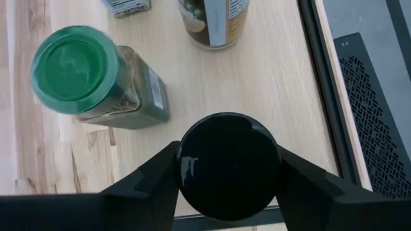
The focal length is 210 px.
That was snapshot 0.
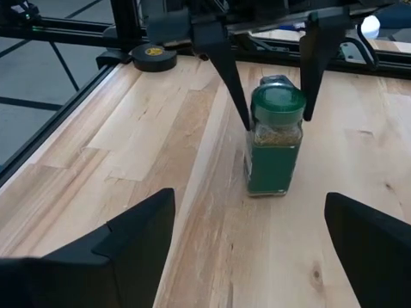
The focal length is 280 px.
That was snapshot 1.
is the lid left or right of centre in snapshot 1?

Right

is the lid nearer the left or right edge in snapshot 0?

Left

